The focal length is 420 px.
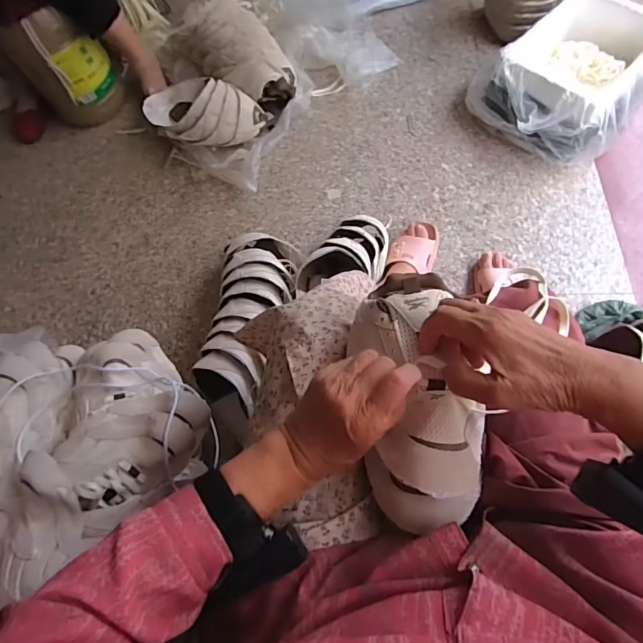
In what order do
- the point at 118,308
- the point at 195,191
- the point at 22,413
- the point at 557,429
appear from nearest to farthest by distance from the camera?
the point at 557,429 → the point at 22,413 → the point at 118,308 → the point at 195,191

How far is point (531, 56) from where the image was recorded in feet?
3.17

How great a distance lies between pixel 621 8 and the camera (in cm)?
94.3

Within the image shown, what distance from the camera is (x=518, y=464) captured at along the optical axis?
35.9 centimetres

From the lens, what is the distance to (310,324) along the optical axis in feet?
1.51

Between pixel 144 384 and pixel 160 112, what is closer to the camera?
pixel 144 384

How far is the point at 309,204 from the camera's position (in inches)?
39.45

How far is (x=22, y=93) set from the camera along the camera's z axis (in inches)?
42.81

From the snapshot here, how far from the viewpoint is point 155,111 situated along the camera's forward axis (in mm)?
1076

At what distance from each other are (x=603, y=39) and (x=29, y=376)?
4.529 ft

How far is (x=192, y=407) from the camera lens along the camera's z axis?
606 millimetres

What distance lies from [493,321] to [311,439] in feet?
0.56

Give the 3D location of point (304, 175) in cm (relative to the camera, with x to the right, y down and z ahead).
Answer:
(-4.0, -36.3, 104.2)

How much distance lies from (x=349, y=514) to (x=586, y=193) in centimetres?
94.9

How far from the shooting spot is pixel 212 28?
1.07 meters

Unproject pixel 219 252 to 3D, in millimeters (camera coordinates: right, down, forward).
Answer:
(-234, -161, 976)

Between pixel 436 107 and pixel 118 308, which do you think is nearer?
pixel 118 308

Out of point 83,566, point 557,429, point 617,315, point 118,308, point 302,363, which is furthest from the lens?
point 118,308

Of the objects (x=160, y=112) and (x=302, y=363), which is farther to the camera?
(x=160, y=112)

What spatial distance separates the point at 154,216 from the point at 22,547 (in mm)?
733

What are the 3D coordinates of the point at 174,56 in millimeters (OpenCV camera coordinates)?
(-403, -733, 1169)

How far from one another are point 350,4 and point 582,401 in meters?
1.38

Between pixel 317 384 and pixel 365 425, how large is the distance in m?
0.05
